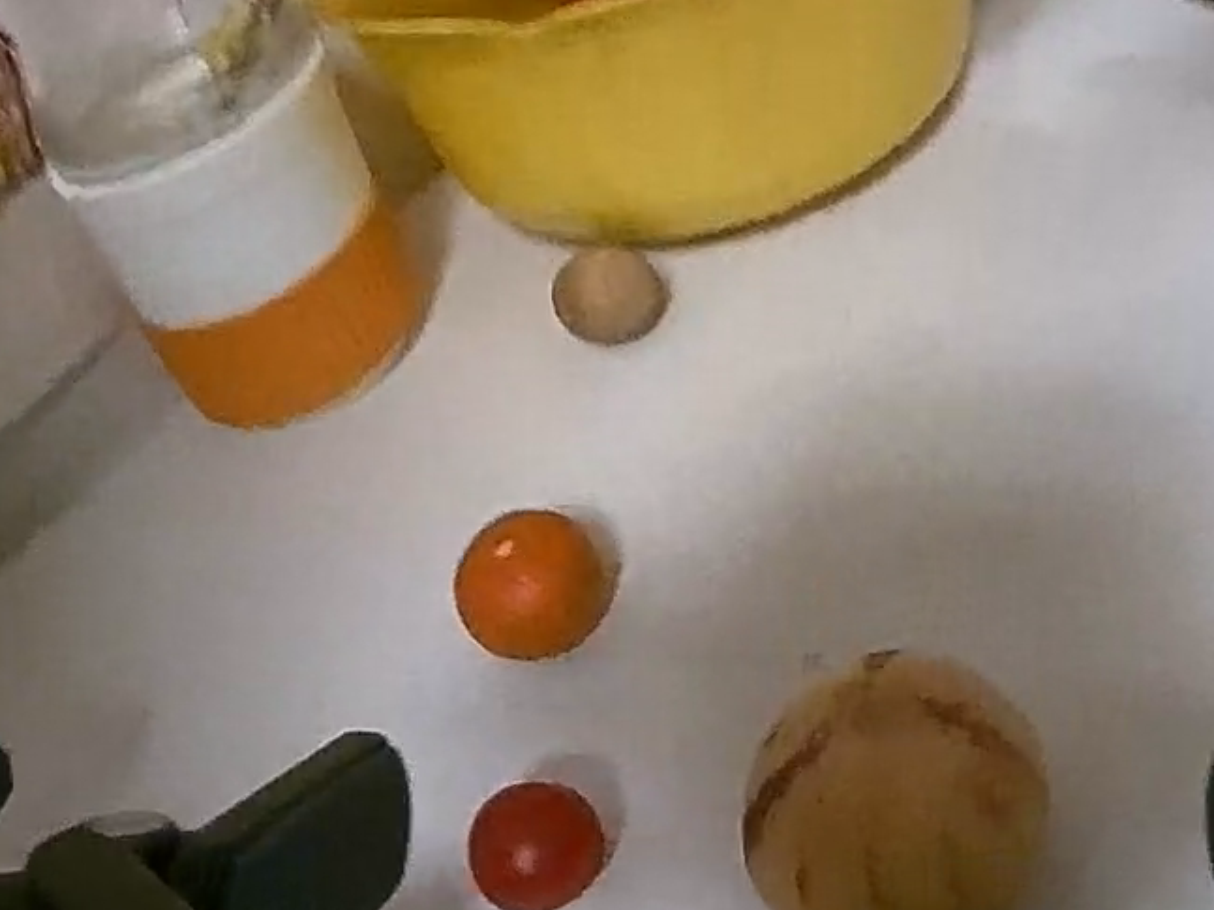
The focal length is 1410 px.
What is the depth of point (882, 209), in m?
0.399
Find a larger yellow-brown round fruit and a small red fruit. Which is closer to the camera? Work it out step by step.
Larger yellow-brown round fruit: pixel (892, 828), depth ≈ 20.8 cm
Small red fruit: pixel (537, 845), depth ≈ 24.0 cm
Compare the depths: 20.8 < 24.0
Closer to the camera: larger yellow-brown round fruit
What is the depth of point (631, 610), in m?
0.302
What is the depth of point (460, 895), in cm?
25.4
